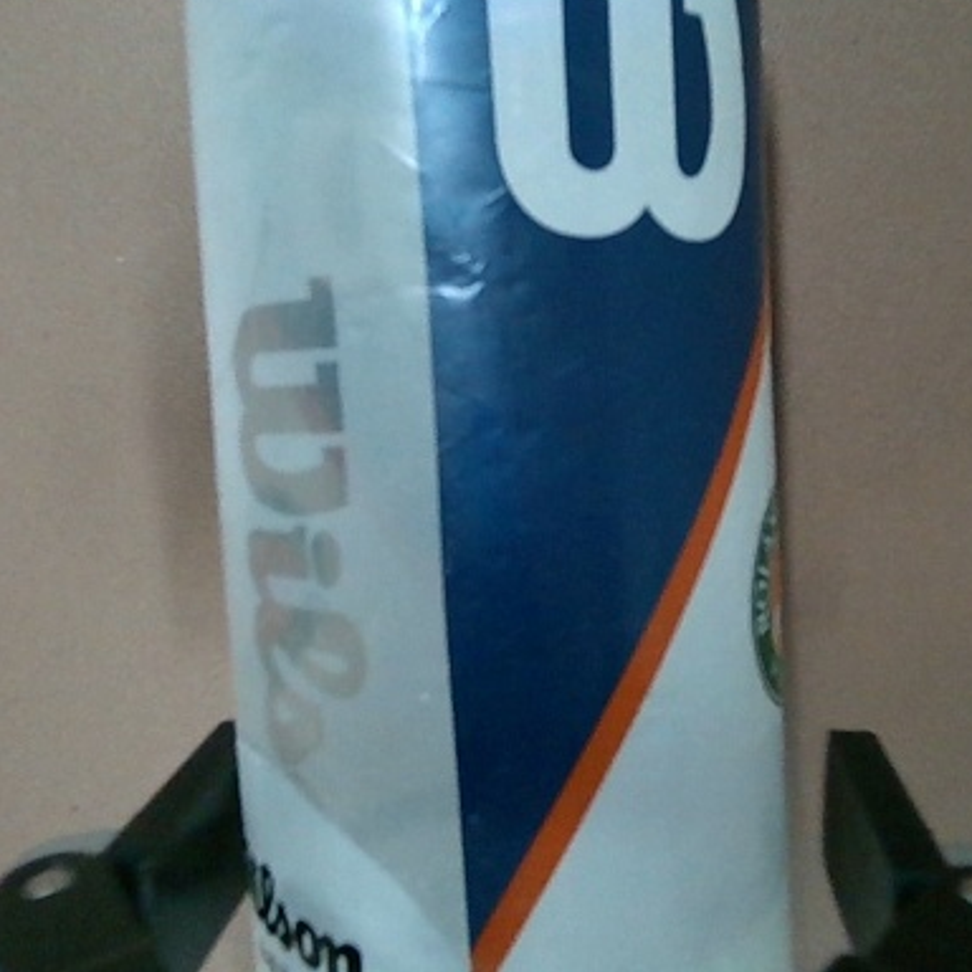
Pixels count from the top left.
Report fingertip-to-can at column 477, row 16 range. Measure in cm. 12.2 centimeters
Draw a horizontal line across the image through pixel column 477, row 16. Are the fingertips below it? yes
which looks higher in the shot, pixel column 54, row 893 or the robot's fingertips the robot's fingertips
